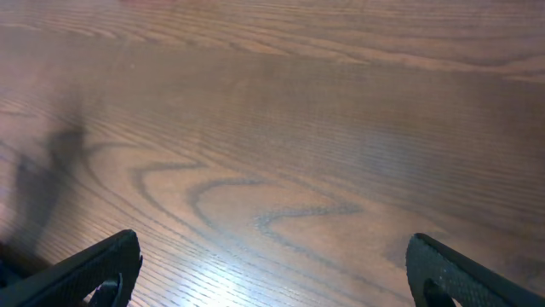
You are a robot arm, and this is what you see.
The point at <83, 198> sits 38.8 cm from the camera.
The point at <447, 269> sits 7.3 cm from the camera.
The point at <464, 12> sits 33.2 cm from the camera.
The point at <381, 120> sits 31.2 cm from the camera.
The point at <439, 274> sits 7.7 cm from the camera.
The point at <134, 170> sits 38.1 cm from the camera.
